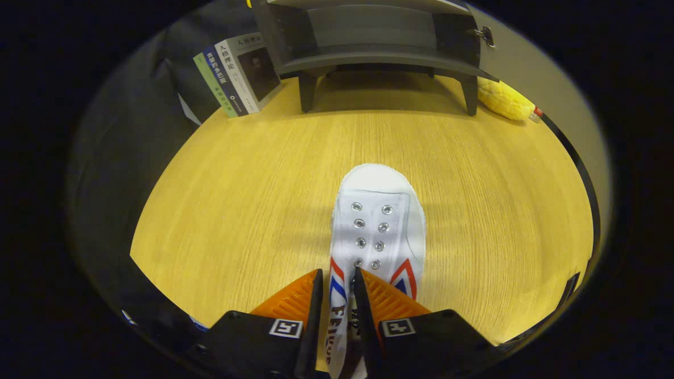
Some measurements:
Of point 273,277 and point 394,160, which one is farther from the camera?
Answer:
point 394,160
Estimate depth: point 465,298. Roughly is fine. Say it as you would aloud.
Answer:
one hundred thirteen millimetres
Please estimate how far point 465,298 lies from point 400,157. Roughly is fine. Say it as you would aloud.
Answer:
one hundred ninety-six millimetres
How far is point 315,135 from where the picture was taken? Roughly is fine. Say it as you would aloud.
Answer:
two hundred sixty-two millimetres
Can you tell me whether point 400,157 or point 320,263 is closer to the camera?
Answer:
point 320,263
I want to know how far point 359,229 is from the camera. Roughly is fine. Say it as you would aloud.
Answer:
one hundred thirty-nine millimetres
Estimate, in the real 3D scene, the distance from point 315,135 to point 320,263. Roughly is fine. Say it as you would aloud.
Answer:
one hundred ninety-nine millimetres
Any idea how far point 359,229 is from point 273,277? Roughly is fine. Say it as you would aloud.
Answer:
one hundred eight millimetres
